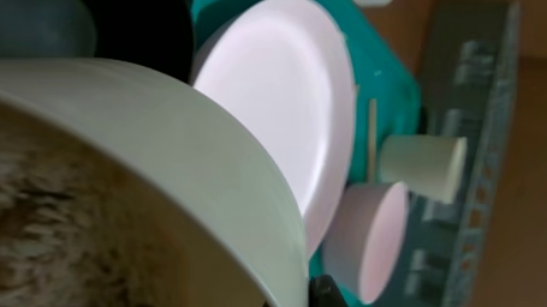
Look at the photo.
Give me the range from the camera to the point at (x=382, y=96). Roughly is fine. 0.41m
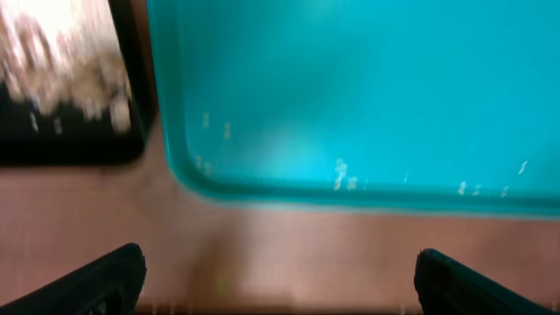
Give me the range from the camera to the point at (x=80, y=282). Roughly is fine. 0.07m
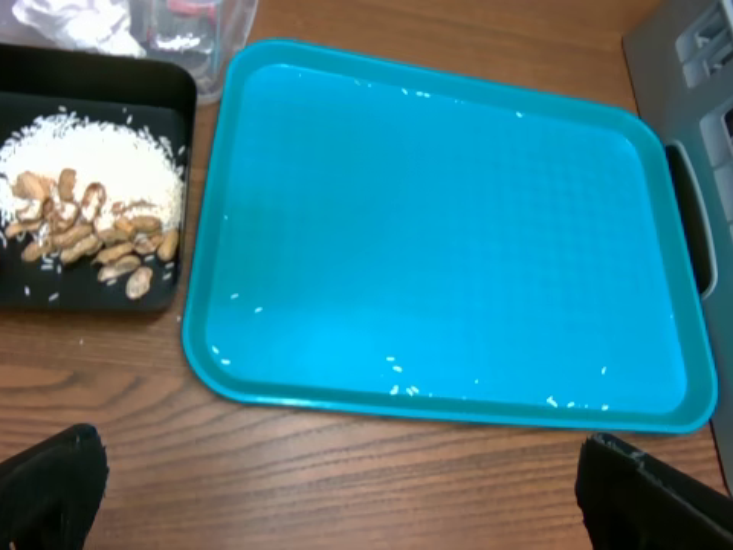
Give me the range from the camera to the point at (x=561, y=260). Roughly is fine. 0.43m
